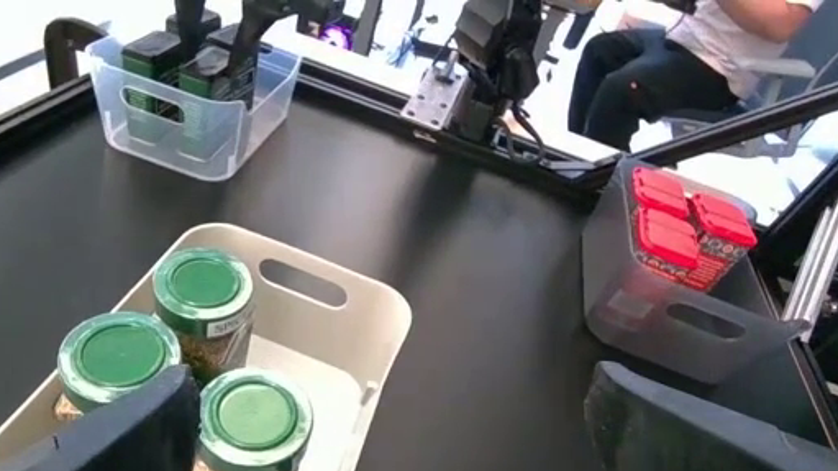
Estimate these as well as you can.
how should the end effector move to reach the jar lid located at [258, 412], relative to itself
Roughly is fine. left 2 in, down 2 in and forward 3 in
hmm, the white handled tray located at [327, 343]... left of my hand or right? left
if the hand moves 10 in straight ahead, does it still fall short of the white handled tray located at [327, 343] no
